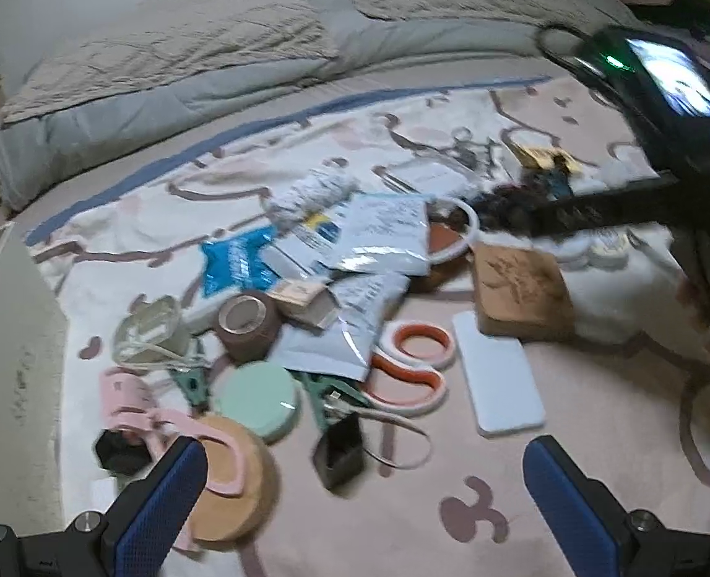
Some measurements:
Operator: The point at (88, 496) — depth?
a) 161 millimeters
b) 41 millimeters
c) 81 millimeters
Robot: a) 161 millimeters
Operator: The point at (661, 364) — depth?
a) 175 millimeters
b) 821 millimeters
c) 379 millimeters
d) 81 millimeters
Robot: a) 175 millimeters
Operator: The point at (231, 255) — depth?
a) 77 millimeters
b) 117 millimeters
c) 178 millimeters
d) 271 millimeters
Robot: d) 271 millimeters
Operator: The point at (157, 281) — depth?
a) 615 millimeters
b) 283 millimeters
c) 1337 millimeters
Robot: b) 283 millimeters
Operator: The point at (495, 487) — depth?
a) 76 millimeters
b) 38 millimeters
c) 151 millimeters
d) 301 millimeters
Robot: c) 151 millimeters
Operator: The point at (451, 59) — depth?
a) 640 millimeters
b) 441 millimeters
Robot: a) 640 millimeters
